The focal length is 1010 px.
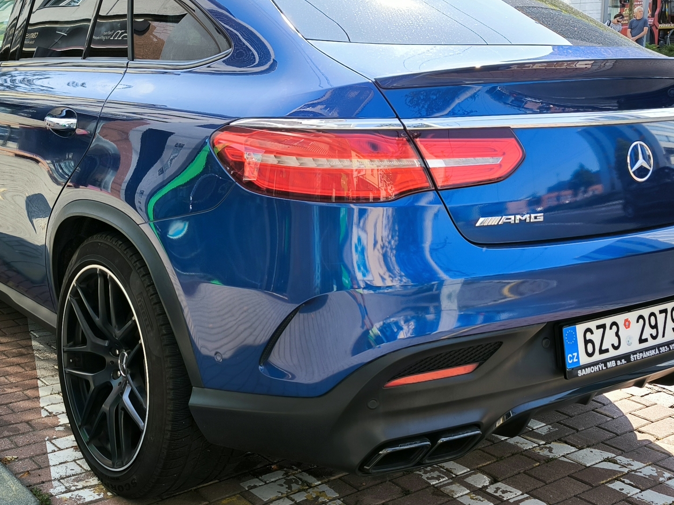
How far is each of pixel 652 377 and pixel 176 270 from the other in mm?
1407

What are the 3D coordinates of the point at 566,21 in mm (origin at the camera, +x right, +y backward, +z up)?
(758, -3360, 766)

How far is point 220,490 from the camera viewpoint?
3.33 metres

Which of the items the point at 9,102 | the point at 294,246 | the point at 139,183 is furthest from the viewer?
the point at 9,102

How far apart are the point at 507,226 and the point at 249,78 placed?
31.5 inches

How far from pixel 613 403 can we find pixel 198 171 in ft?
7.41

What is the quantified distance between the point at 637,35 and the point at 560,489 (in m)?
17.5

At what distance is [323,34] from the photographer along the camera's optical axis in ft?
9.20

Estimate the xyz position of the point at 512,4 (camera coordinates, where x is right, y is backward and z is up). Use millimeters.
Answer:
(584, -3376, 825)

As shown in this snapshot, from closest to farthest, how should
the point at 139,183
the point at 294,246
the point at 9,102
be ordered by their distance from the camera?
the point at 294,246, the point at 139,183, the point at 9,102

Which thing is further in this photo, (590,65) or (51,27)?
(51,27)

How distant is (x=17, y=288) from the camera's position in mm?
4007

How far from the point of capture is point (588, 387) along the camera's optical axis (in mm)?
2777

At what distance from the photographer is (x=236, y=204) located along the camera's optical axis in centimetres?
258

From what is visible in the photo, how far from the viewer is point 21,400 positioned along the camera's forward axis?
13.3 feet

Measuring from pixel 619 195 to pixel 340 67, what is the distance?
2.78 feet

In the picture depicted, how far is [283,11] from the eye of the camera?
2.90 m

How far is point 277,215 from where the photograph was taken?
8.17 feet

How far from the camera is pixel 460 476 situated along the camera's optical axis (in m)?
3.44

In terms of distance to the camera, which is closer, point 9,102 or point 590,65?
point 590,65

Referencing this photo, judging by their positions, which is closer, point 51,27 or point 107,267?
point 107,267

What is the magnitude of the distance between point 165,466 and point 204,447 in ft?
0.41

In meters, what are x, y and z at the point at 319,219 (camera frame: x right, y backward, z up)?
(-0.04, -2.43, 0.08)
